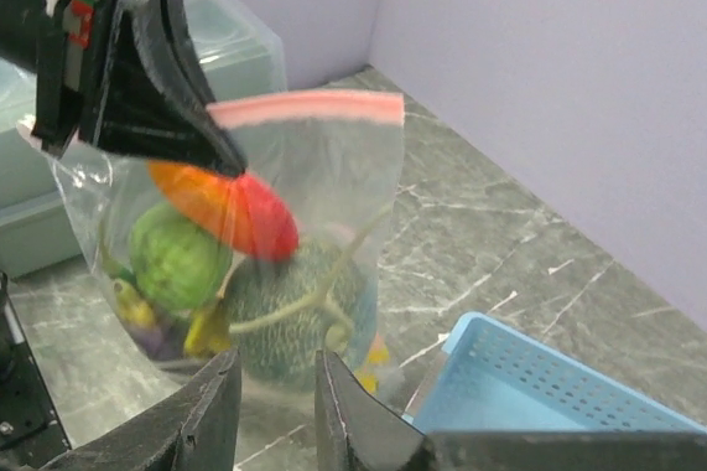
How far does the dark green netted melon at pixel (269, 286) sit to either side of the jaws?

About 1.5 centimetres left.

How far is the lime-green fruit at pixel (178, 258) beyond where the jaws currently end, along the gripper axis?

Roughly 15.3 centimetres.

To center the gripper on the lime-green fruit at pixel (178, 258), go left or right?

Left, no doubt.

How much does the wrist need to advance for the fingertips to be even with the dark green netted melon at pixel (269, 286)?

The dark green netted melon at pixel (269, 286): 14.8 centimetres.

